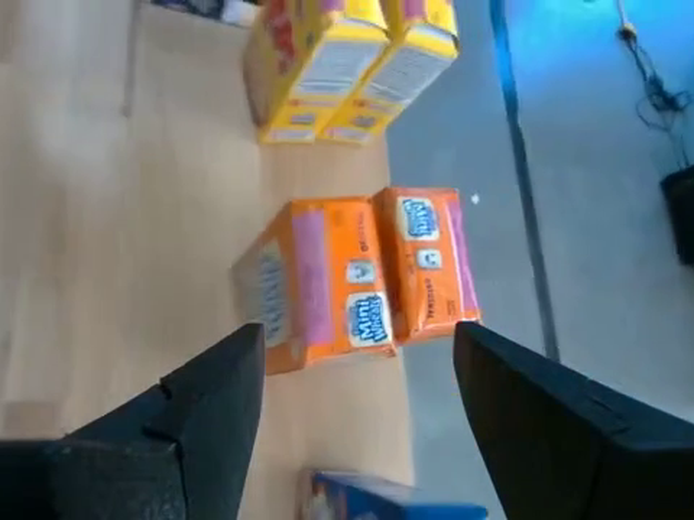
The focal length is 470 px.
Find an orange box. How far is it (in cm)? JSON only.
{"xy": [420, 215], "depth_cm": 22.2}
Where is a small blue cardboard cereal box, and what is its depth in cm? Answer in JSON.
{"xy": [339, 496], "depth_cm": 23.9}
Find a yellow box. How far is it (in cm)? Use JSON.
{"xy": [320, 38], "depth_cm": 23.7}
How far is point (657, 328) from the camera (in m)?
2.069
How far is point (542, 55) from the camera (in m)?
2.208
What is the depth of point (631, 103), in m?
2.425
